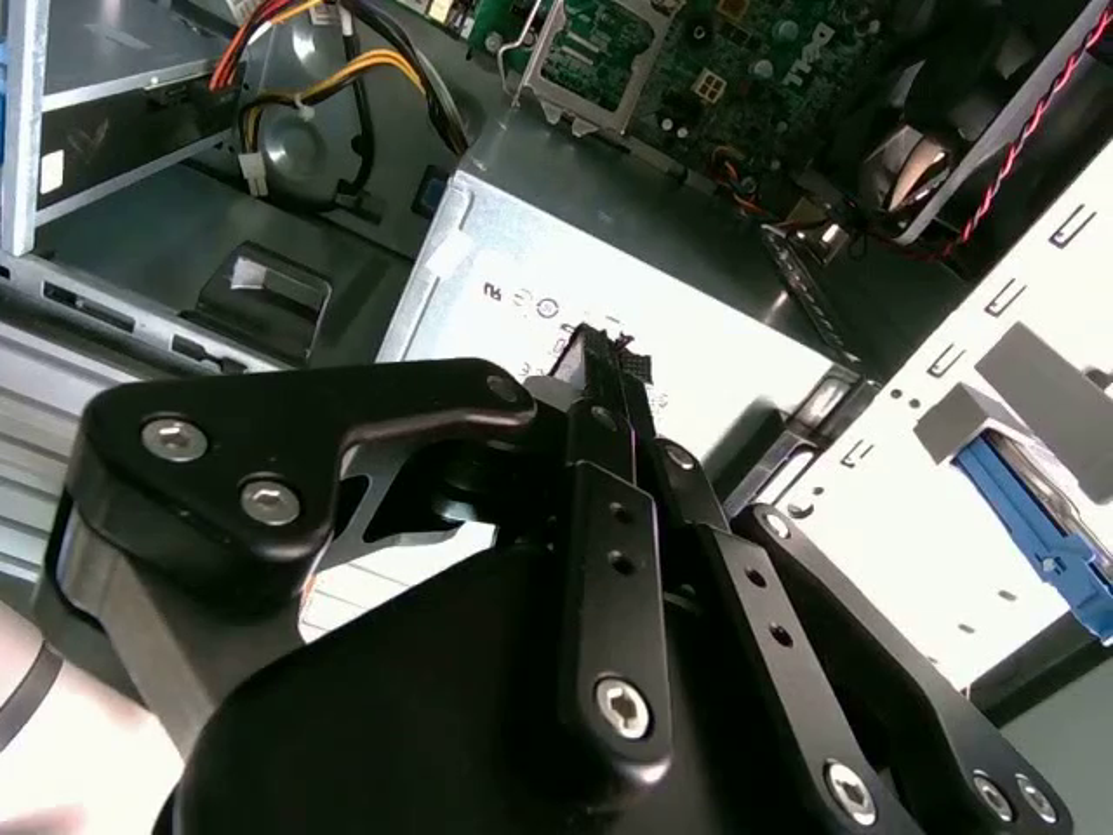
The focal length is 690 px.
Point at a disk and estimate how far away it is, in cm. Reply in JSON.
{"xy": [1044, 524], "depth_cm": 30.6}
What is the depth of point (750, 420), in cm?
22.4
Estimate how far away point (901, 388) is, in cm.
20.0
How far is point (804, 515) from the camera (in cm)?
22.8
